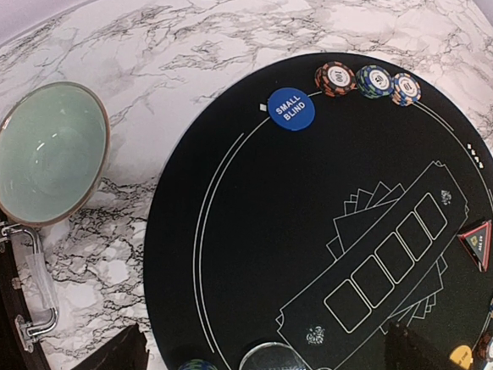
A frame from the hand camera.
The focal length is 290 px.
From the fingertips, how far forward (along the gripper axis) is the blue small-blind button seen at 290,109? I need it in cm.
The blue small-blind button seen at 290,109 is 22.7 cm ahead.
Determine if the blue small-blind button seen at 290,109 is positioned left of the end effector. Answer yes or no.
no
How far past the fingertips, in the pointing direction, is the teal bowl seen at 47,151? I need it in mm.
About 140 mm along the axis.
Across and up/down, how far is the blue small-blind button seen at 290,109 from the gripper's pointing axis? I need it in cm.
The sideways and vertical offset from the gripper's axis to the blue small-blind button seen at 290,109 is 2.7 cm right and 4.9 cm up.
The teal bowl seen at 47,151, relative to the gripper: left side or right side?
My answer: left.
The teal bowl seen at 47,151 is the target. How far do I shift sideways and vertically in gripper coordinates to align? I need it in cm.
The in-plane displacement from the gripper axis to the teal bowl seen at 47,151 amounts to 19.5 cm left and 3.7 cm up.
